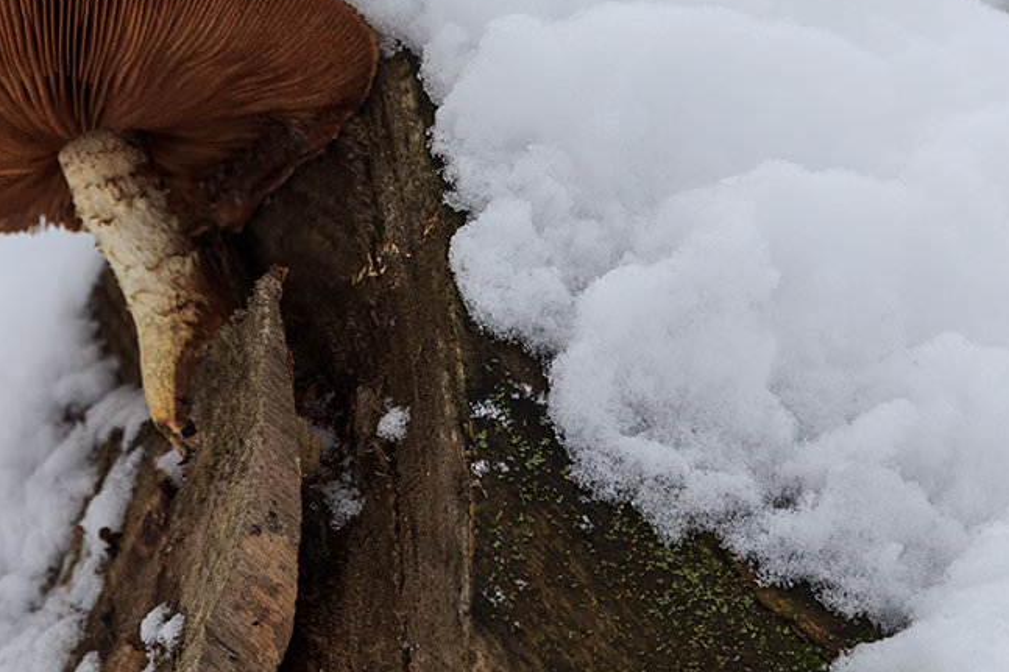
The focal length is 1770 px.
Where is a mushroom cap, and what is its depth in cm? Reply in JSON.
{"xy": [22, 89], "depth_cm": 19.8}
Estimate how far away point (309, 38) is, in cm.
19.0
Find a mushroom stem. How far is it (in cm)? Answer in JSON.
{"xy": [145, 267], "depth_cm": 20.4}
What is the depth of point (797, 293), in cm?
17.8
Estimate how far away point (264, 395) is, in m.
0.181
